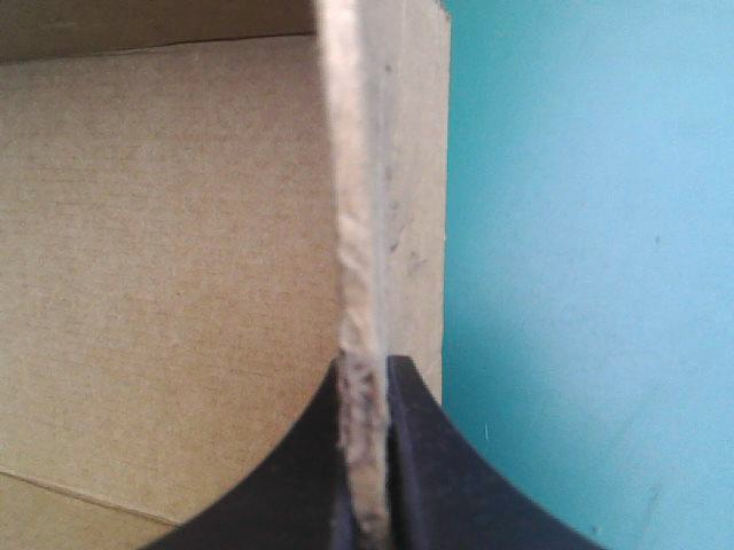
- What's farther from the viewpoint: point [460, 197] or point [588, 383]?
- Point [460, 197]
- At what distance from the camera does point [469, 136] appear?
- ~415 mm
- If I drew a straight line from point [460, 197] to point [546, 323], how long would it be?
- ~106 mm
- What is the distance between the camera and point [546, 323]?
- ~366 mm
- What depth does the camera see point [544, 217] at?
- ~384 mm
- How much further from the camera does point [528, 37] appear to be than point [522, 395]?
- ~60 mm
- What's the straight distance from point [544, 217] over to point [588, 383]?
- ~111 mm
